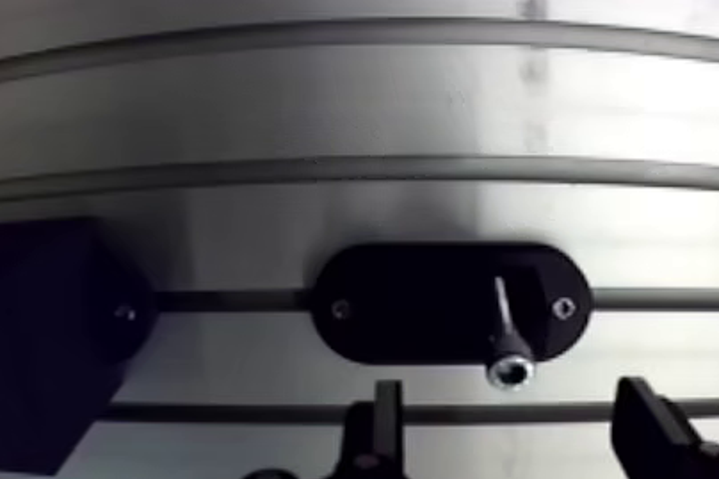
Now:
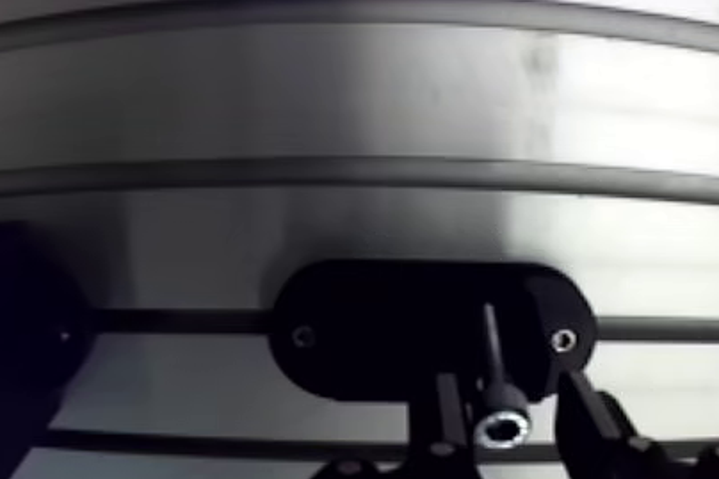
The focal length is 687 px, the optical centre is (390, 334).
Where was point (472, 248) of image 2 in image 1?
[483, 231]
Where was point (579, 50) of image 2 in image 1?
[567, 61]
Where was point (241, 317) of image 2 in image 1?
[286, 296]
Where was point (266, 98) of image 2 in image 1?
[305, 108]
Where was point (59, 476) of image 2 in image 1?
[119, 447]
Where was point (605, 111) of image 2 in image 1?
[592, 111]
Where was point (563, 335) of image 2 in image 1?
[563, 303]
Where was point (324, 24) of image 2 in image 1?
[353, 44]
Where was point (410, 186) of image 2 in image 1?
[429, 179]
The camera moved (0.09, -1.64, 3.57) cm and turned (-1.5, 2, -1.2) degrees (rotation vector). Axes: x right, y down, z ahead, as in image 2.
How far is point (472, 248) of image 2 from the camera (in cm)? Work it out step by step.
Same point in image 1: (483, 231)
Lens distortion: small
Without the rotation = (483, 231) rotated by (1.5, -2, 1.2) degrees = (461, 215)
Shift in y = 215 − 248 = -33 px
Pixels from centre = 215 − 334 = -119 px
Depth = (focal length × move down − pixels from centre × move ahead) / shift = (687 × (-1.64) − (-119) × 3.57) / (-33) = (-1126.68 − (-424.83)) / (-33) = -701.85 / (-33) = 21.3 cm
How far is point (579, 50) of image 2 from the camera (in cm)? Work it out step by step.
Same point in image 1: (567, 61)
Lens distortion: too large to triangulate
Depth ≈ 18.5 cm
